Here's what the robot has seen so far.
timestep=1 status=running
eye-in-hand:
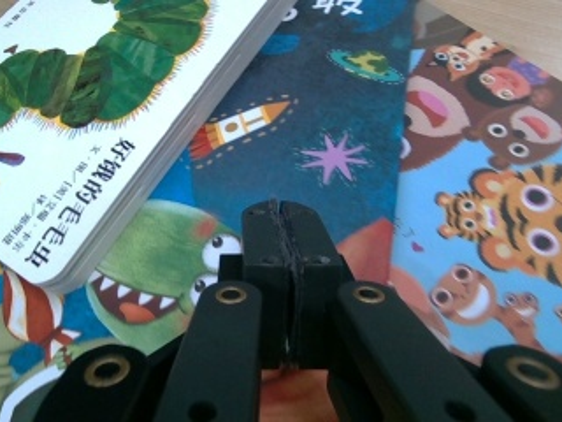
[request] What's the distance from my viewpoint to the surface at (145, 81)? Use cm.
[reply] It's roughly 14.2 cm from the lens.
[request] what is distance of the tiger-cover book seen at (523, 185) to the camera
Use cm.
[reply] It's roughly 13.0 cm from the lens.
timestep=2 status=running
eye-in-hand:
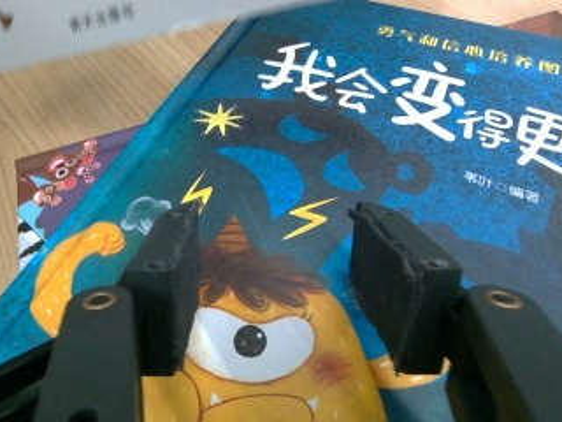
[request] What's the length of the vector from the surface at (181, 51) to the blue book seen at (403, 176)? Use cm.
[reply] Estimated: 14.8 cm.
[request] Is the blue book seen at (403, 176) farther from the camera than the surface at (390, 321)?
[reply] yes
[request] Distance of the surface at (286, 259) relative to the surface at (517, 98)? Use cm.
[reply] ~11.0 cm
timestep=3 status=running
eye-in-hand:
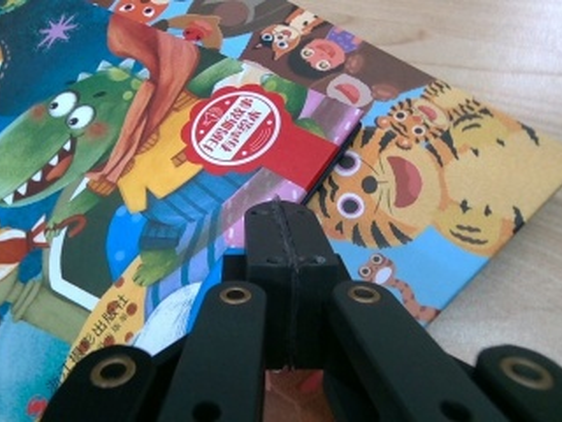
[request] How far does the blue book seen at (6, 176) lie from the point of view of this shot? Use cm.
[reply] Approximately 12.3 cm.
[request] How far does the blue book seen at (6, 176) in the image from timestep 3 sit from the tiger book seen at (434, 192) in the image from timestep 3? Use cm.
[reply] The distance is about 14.0 cm.
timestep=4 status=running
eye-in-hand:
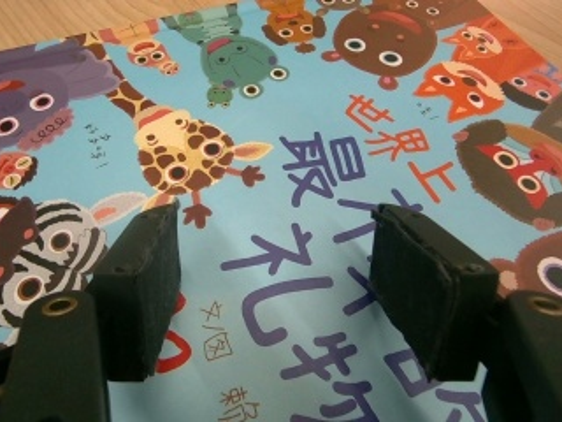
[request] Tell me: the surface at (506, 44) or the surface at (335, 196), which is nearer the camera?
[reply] The surface at (335, 196) is nearer.
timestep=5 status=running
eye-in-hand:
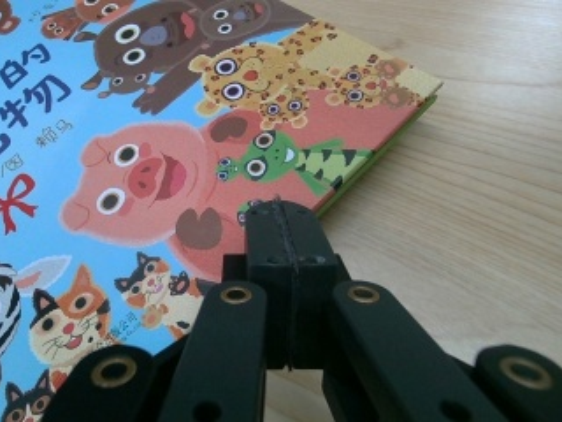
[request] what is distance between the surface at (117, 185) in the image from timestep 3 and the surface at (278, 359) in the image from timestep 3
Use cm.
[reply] I'd say 7.1 cm.
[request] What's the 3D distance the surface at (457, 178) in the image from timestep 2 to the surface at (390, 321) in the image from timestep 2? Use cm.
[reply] 7.2 cm or so.
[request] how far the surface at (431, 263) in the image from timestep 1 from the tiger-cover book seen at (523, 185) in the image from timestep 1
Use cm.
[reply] approx 4.1 cm
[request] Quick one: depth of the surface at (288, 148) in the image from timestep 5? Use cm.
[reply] Close to 12.1 cm.
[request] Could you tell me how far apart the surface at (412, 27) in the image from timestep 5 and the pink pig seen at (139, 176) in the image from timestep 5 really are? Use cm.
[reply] Just about 13.4 cm.
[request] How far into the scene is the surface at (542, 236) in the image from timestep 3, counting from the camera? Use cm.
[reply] Its depth is about 12.7 cm.
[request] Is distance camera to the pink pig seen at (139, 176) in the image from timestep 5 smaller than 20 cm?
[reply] yes
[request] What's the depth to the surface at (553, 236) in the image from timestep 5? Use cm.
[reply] 12.5 cm.
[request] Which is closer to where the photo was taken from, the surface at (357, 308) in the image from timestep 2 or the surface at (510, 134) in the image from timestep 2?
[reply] Looks like the surface at (357, 308) in the image from timestep 2.
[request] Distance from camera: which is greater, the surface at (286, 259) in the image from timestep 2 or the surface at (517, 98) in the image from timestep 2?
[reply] My answer is the surface at (517, 98) in the image from timestep 2.
